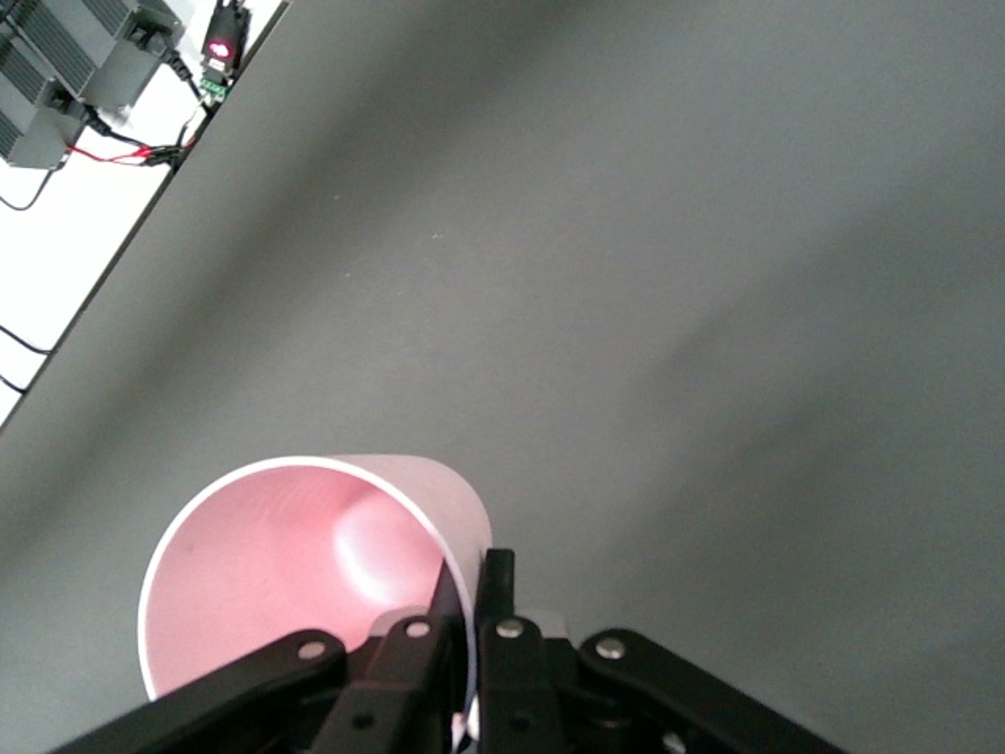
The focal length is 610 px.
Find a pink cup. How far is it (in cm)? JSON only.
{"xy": [294, 542], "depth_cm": 19.6}
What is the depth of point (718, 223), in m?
0.507
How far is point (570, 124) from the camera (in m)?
0.514
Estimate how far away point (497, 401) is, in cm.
59.1
